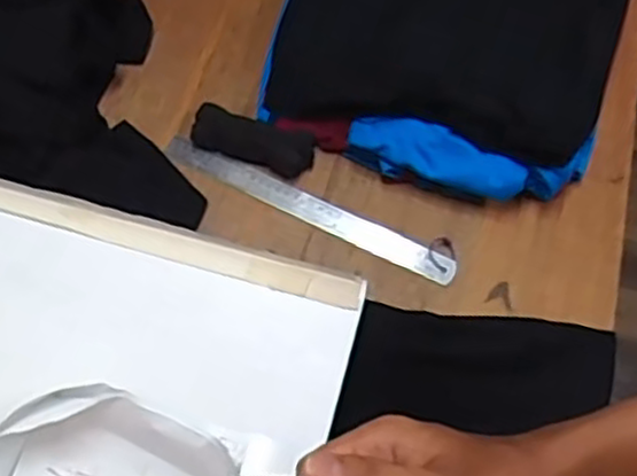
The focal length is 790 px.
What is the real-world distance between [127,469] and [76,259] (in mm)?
162

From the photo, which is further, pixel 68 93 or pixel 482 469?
pixel 68 93

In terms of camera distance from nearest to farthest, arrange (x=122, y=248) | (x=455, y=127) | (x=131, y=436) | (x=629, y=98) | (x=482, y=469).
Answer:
1. (x=482, y=469)
2. (x=131, y=436)
3. (x=122, y=248)
4. (x=455, y=127)
5. (x=629, y=98)

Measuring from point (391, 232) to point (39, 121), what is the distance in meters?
0.370

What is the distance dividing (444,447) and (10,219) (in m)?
0.383

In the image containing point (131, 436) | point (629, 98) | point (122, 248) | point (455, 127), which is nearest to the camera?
point (131, 436)

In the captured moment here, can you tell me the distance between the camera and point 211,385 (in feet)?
1.834

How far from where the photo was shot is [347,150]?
0.814 meters

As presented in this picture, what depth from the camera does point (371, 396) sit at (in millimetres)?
661

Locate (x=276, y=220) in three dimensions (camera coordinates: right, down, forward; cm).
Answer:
(-4.3, -1.8, 80.3)

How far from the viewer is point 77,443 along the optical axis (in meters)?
0.539

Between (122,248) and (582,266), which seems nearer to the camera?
(122,248)

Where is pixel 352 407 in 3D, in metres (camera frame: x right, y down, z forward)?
(0.028, 0.140, 0.654)

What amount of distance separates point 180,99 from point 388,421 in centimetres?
53.9

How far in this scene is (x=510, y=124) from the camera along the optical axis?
0.771 m

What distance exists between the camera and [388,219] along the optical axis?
2.629ft

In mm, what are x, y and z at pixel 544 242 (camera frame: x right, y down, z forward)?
(227, 4, 795)

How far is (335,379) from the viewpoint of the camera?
1.868 ft

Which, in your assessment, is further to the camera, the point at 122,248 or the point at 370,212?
the point at 370,212

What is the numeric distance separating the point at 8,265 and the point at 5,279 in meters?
0.011

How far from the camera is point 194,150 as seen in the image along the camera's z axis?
0.825 meters

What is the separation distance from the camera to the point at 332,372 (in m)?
0.571

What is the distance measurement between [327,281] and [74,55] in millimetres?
414
